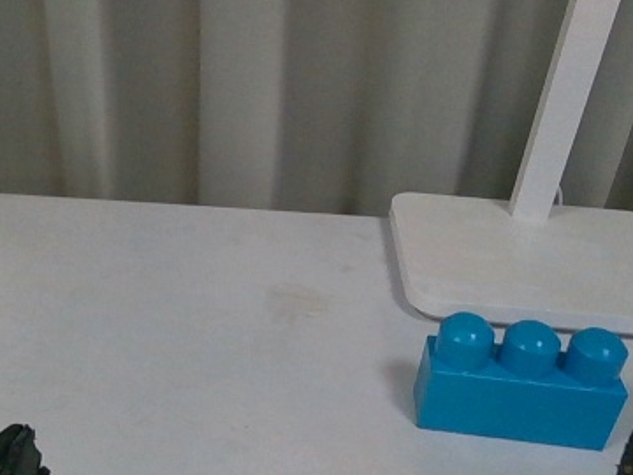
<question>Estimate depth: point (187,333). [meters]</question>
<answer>Approx. 0.418 m</answer>
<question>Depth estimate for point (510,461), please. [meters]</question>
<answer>Approx. 0.347 m</answer>
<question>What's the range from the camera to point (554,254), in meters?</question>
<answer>Approx. 0.519 m</answer>
